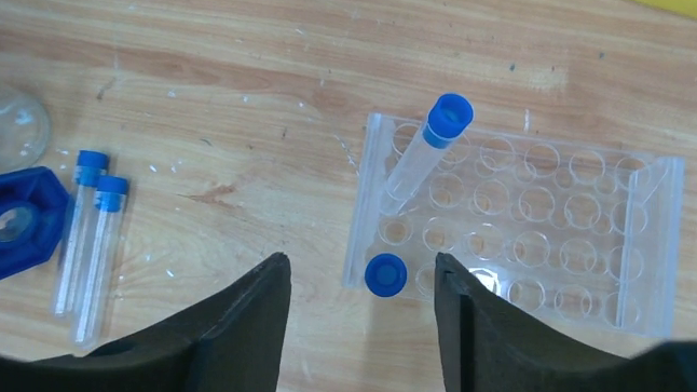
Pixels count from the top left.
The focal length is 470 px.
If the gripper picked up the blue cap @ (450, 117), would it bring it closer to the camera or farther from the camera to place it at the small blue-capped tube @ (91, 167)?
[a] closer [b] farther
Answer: [b] farther
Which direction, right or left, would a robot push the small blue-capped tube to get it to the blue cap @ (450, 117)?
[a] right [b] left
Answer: [a] right
